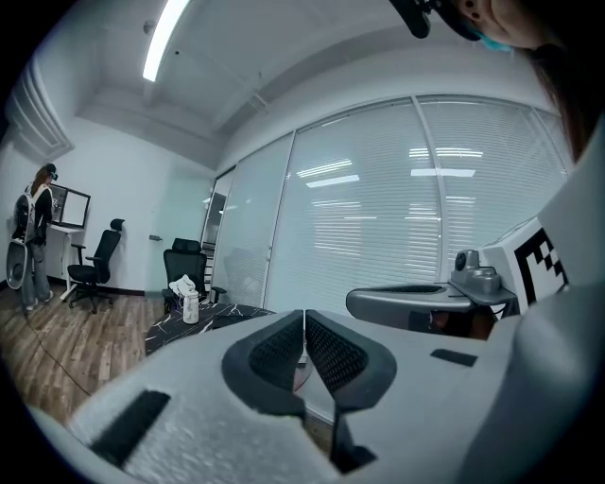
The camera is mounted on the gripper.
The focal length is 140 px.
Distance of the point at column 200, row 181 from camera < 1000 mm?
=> No
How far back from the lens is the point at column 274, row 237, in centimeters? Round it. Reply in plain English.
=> The point at column 274, row 237 is at a depth of 113 cm.
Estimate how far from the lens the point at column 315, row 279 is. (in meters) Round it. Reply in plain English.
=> The camera sees the point at column 315, row 279 at a depth of 0.87 m.
